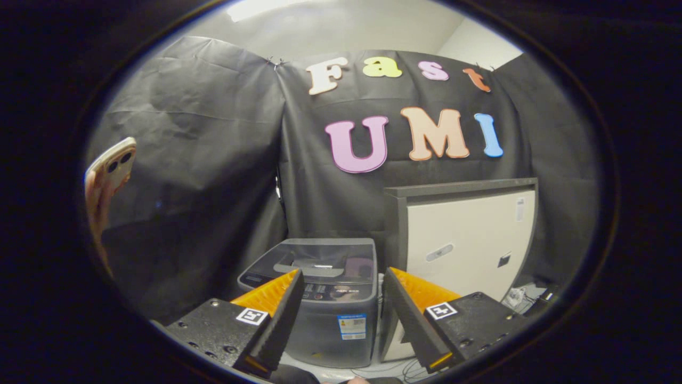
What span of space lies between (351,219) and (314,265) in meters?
0.39

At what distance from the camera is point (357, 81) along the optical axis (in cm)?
72.0

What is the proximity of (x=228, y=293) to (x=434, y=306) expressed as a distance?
71.8 centimetres

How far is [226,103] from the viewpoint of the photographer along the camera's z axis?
0.47m

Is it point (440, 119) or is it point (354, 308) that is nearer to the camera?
point (354, 308)

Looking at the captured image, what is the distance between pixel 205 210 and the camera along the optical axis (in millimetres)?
424

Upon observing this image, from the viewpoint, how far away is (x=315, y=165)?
826mm

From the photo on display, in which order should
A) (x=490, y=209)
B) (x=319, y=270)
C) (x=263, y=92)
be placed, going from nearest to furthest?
1. (x=490, y=209)
2. (x=319, y=270)
3. (x=263, y=92)

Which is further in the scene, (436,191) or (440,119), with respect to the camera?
(440,119)

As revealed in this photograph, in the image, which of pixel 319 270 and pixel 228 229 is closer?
pixel 319 270

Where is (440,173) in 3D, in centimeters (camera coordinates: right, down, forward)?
(43.7, -13.4, 71.1)

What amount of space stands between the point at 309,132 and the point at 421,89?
2.134 ft

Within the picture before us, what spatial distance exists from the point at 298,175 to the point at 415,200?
2.136 feet

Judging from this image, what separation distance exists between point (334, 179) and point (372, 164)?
0.20 meters

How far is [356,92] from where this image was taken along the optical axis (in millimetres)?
731

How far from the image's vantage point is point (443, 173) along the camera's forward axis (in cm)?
70.9

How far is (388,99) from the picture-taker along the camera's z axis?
2.314 ft

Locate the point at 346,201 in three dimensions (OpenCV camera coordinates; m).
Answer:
(0.004, 0.015, 0.821)

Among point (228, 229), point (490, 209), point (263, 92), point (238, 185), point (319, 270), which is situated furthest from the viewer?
point (263, 92)

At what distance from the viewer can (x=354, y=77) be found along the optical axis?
0.72 m

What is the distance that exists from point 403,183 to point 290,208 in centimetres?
53.1

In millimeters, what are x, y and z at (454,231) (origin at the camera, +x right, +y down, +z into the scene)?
(184, 64, 251)

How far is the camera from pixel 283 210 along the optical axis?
770 millimetres
